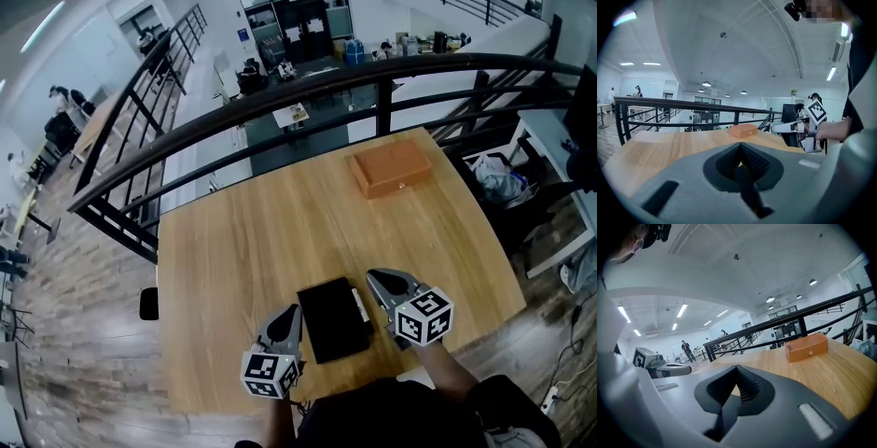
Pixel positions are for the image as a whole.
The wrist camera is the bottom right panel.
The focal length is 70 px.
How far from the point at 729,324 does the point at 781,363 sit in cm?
558.5

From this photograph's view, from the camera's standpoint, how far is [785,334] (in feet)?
20.310

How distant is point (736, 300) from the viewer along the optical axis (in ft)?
9.931

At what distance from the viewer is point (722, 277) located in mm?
2308

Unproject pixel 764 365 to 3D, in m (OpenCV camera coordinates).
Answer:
(0.175, 0.209, 0.384)

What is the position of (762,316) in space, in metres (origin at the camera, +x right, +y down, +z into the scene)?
(2.633, -1.730, 6.475)

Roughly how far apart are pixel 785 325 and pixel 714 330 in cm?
726.8

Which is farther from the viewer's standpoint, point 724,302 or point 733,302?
point 733,302

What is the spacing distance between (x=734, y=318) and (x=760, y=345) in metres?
5.286

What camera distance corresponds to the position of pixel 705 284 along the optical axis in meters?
1.536

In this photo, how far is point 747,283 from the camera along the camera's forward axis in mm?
3256

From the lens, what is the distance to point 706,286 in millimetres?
1561

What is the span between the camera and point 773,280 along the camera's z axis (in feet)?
10.360

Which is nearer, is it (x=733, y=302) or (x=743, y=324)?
(x=733, y=302)

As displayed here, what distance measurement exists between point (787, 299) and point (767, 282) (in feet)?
10.776

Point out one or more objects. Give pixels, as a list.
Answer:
- orange-brown box (807, 347)

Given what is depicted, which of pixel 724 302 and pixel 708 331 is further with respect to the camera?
pixel 708 331

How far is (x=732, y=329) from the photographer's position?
565.0 cm
